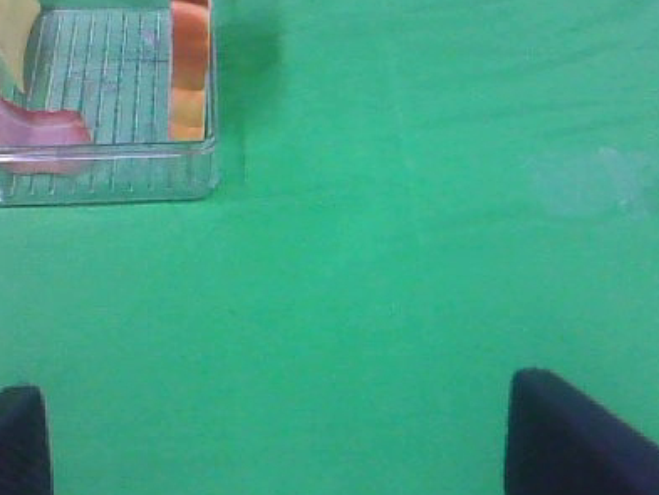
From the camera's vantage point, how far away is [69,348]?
0.40m

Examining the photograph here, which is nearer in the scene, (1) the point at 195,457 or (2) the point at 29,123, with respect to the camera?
(1) the point at 195,457

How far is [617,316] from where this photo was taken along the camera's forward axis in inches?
16.92

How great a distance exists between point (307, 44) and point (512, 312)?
22.8 centimetres

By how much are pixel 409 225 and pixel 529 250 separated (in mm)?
63

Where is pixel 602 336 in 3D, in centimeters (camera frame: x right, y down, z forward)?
(13.2, 4.3, 42.1)

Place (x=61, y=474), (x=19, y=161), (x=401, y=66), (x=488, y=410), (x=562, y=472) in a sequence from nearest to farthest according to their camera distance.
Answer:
1. (x=562, y=472)
2. (x=61, y=474)
3. (x=488, y=410)
4. (x=19, y=161)
5. (x=401, y=66)

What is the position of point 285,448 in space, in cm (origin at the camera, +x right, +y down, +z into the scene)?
(-1.9, 8.9, 37.3)

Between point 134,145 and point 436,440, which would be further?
point 134,145

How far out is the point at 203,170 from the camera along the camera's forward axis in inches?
17.79

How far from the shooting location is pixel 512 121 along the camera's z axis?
20.13 inches

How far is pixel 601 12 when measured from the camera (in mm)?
583

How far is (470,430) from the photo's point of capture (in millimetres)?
385

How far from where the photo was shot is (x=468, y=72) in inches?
21.13

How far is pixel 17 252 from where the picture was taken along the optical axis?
426 millimetres

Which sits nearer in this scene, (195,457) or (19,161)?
(195,457)

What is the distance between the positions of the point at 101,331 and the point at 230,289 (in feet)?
0.22

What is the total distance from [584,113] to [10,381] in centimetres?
36.1

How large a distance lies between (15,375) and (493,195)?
0.27m

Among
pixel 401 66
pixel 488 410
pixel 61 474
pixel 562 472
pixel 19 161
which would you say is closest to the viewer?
pixel 562 472

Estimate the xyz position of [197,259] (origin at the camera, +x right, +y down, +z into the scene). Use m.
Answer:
(-0.069, 0.006, 0.433)

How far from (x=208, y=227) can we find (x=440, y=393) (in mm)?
148

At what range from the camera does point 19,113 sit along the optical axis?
478 mm
